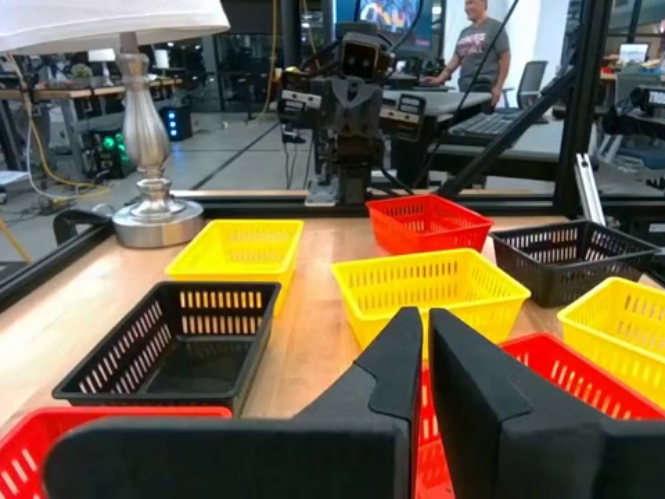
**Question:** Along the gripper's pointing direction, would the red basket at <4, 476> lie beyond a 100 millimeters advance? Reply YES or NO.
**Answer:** NO

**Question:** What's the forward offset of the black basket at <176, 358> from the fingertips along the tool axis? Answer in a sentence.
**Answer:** Only counting the approach direction, the black basket at <176, 358> is forward of the fingertip plane by 0.234 meters.

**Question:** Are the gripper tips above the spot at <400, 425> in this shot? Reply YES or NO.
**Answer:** YES.

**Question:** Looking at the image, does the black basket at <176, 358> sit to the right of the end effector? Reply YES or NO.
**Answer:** NO

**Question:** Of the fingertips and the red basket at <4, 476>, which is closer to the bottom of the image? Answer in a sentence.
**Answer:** The red basket at <4, 476> is closer to the bottom edge than the fingertips.

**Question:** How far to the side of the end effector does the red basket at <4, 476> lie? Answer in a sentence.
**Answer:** Laterally, the red basket at <4, 476> lies away from the gripper tips by 0.196 meters left.

